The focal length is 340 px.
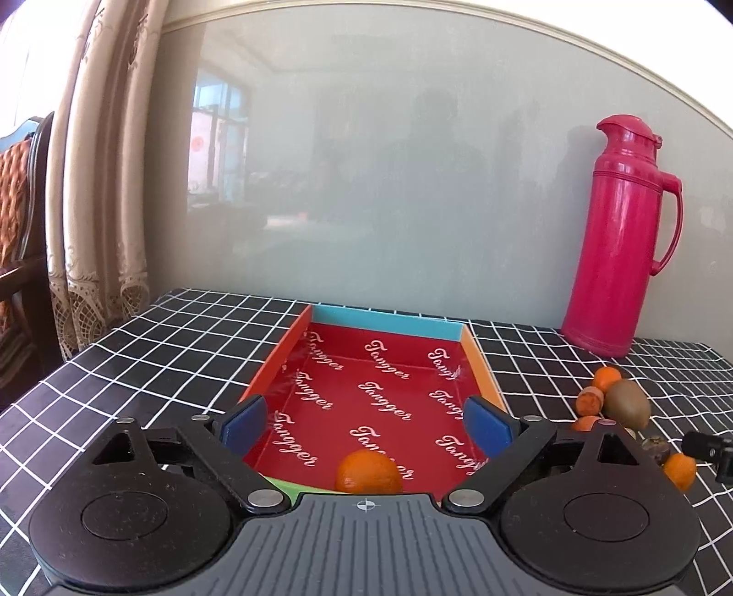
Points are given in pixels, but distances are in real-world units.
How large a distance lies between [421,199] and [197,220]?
391 mm

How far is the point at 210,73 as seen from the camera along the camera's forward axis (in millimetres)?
448

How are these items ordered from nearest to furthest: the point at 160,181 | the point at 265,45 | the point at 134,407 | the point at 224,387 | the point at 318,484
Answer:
the point at 318,484 → the point at 134,407 → the point at 224,387 → the point at 265,45 → the point at 160,181

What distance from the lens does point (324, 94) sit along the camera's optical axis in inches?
18.18

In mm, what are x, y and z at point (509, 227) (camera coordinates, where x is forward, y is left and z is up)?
(509, -231, 144)

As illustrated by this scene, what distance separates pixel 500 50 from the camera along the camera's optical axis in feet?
1.329

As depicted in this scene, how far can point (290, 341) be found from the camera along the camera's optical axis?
288mm

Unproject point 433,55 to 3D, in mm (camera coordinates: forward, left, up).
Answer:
(424, -106, 417)

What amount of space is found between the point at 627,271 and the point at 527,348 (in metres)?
0.203

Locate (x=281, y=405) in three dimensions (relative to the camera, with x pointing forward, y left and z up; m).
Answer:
(0.270, 0.070, -0.073)

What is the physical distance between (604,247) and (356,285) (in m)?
0.403

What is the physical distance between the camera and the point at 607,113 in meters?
0.414

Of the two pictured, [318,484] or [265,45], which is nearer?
[318,484]

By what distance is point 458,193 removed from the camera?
501mm

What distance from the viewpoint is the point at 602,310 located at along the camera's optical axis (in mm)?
429

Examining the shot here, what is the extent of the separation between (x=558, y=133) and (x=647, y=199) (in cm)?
18.5

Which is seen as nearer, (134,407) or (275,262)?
(134,407)

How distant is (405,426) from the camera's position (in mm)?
270

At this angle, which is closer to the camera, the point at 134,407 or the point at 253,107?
the point at 134,407

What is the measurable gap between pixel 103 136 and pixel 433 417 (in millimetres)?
658

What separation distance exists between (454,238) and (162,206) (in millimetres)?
530

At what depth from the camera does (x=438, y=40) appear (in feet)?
1.351

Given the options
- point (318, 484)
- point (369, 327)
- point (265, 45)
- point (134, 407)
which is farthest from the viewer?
point (265, 45)
